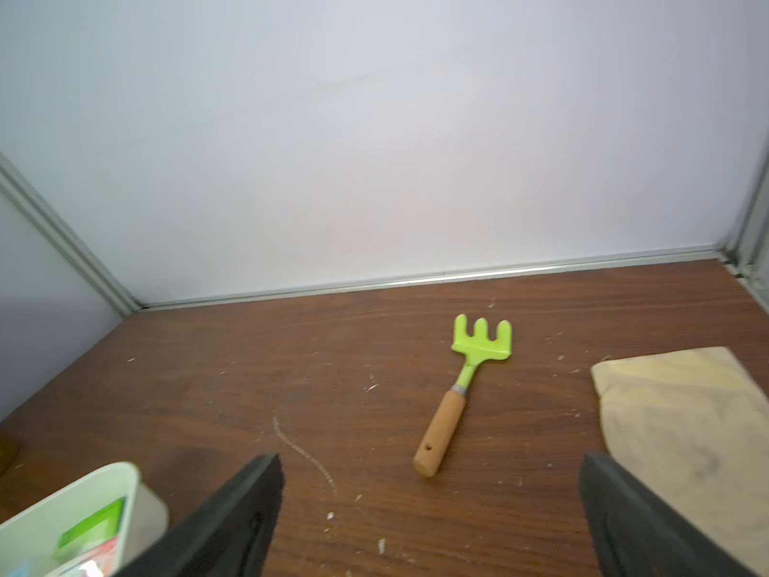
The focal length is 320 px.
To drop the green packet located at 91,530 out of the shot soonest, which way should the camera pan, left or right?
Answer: right
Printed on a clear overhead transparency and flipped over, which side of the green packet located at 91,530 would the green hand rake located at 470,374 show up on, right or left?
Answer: left
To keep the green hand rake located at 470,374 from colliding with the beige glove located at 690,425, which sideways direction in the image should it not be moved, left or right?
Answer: right
